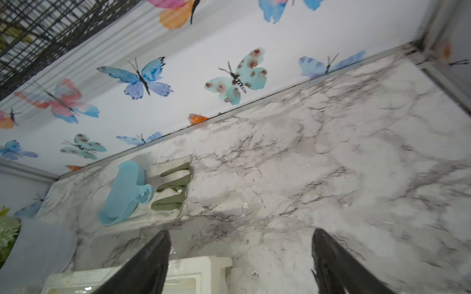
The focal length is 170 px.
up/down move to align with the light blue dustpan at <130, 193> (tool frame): 19.8 cm down
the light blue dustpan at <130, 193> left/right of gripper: left
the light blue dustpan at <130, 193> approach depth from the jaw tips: 25.7 cm
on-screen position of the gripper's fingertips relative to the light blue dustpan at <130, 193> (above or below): below
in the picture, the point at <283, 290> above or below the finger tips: below
